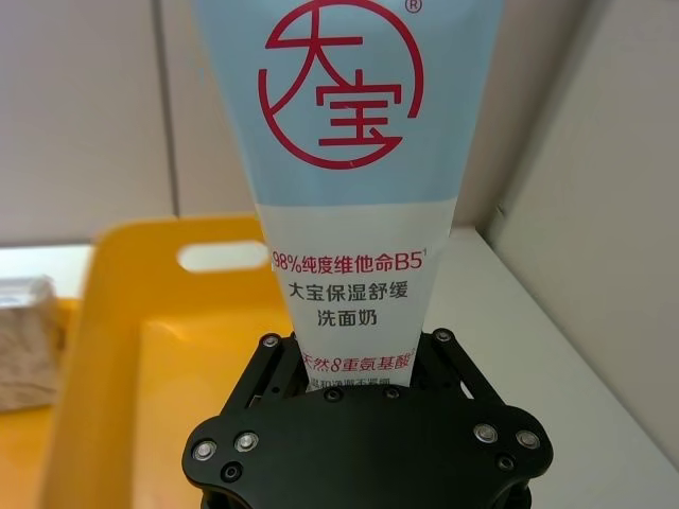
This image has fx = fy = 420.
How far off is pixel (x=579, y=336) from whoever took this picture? approximately 44.6 centimetres
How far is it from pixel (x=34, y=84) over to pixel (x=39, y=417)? approximately 25.1 centimetres
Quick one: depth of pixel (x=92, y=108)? approximately 34.4 centimetres
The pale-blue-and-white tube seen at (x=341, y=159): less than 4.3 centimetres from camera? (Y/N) N
